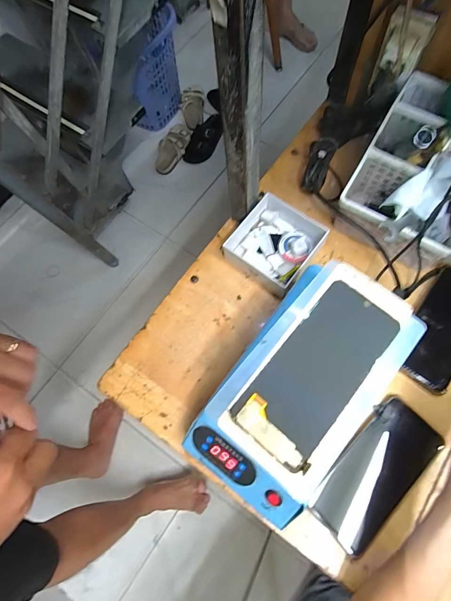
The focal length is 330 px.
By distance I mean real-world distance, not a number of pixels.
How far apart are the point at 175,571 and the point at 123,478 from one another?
0.288 metres

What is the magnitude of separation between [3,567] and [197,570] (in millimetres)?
595

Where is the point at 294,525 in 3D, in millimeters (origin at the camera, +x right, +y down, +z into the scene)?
(77, 248, 364)

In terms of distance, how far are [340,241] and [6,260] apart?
130.4 centimetres

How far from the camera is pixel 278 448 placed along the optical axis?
10.47 inches

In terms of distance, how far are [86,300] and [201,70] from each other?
3.790ft

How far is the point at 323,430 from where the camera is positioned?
0.268 m

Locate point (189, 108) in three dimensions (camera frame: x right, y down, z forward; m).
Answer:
(-0.154, -0.837, 1.415)

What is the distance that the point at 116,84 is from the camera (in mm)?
1015

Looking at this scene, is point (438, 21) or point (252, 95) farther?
point (438, 21)

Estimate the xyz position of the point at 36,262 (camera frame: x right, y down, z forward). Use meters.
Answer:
(-0.720, -0.146, 1.306)

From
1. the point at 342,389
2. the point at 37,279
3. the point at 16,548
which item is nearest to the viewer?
the point at 342,389

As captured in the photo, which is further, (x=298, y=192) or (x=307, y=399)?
(x=298, y=192)

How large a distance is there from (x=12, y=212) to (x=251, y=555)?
56.91 inches

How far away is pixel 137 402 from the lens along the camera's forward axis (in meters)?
0.423

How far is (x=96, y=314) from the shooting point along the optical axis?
1250 millimetres

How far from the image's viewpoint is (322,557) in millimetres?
353

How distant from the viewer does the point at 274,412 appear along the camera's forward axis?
27.8 cm

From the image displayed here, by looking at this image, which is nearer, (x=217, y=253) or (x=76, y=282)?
(x=217, y=253)

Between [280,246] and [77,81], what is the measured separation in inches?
36.49

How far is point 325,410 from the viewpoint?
27.5 cm

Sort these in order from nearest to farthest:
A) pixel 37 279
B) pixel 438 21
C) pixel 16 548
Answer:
pixel 438 21 → pixel 16 548 → pixel 37 279

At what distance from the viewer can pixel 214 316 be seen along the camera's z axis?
44.6 cm
